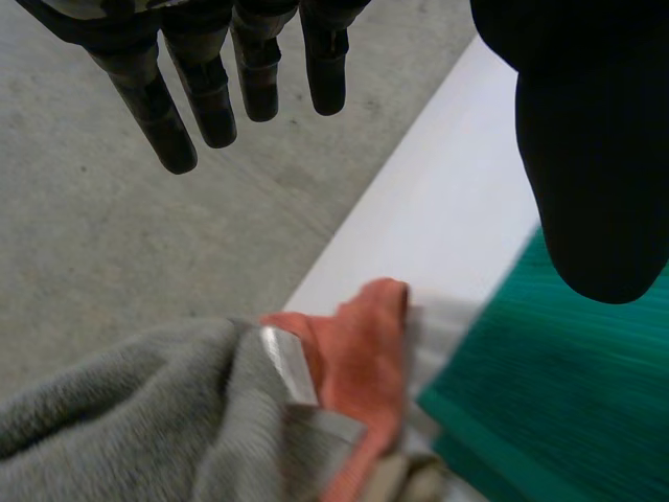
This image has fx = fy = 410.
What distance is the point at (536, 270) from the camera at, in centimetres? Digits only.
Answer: 23.3
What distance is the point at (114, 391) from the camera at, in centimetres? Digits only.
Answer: 22.8
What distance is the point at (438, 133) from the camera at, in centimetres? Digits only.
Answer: 53.6
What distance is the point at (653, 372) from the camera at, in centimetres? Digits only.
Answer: 15.4
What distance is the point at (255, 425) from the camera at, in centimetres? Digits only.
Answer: 18.1
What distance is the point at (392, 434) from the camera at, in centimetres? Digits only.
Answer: 22.5
